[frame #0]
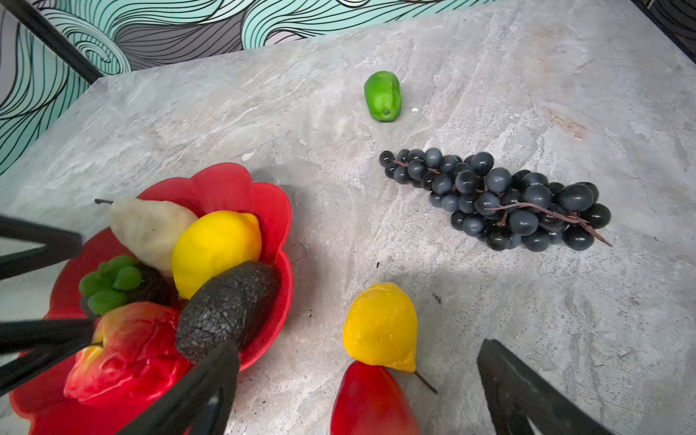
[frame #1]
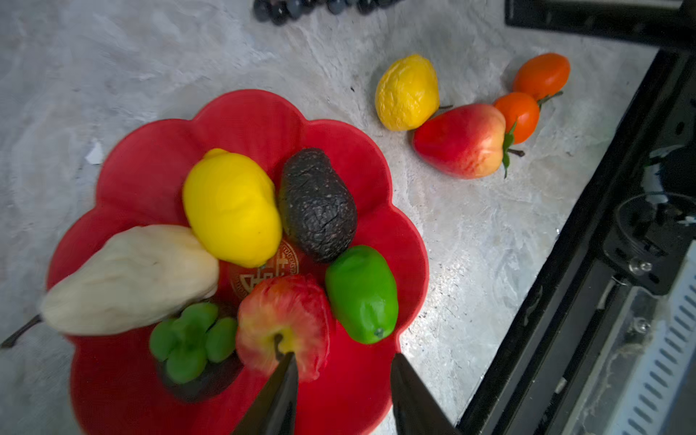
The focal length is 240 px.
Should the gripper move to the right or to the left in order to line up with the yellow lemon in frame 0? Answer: left
